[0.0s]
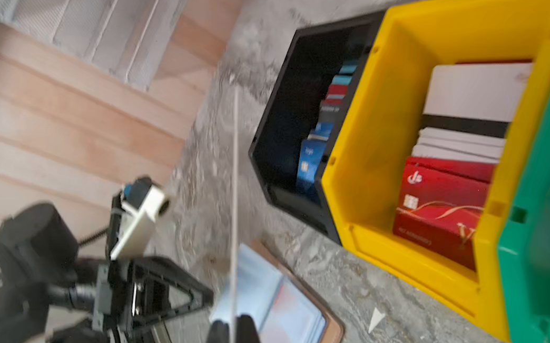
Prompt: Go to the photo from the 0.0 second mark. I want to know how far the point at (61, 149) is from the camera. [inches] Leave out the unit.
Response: 26.1

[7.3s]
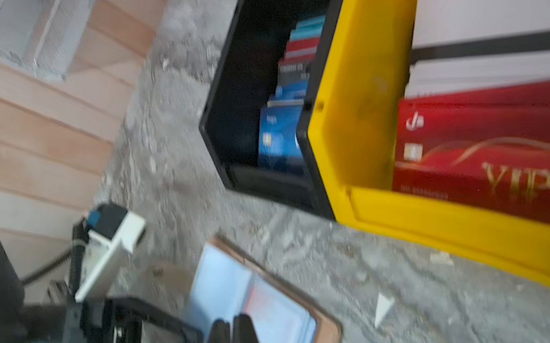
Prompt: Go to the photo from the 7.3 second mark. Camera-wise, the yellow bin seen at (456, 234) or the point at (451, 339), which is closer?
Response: yellow bin seen at (456, 234)

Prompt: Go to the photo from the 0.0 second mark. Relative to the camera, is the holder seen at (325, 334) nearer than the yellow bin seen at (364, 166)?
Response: No.

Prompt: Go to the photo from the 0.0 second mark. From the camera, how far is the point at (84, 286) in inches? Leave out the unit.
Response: 14.1

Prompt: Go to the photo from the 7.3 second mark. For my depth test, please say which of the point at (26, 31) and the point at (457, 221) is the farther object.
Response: point at (26, 31)

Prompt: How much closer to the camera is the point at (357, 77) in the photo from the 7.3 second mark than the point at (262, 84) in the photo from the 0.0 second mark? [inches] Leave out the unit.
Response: 14.2

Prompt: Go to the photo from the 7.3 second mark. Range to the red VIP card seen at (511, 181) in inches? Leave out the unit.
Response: 7.9

